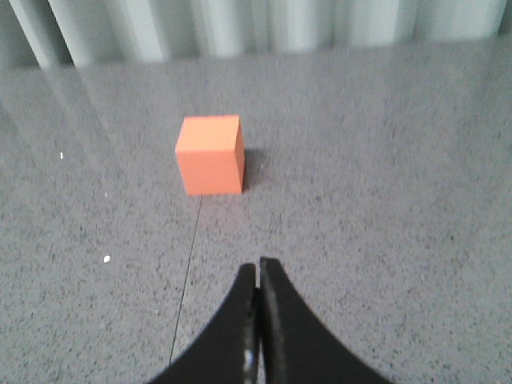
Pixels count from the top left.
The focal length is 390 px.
> From the fingertips, how far forward (along the gripper axis) is the orange cube?
27.6 centimetres
> Left of the end effector or right of it, where's the orange cube?
Left
